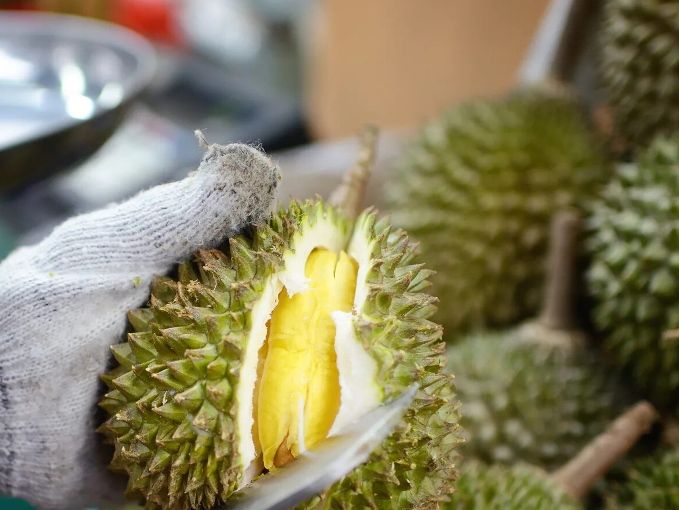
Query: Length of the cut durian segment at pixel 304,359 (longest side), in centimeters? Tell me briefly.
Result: Around 9.6 centimetres, longest side.
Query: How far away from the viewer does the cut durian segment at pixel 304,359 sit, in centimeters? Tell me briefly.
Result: Maybe 47.3 centimetres.
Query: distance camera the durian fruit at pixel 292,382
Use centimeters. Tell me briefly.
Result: Around 47.0 centimetres.
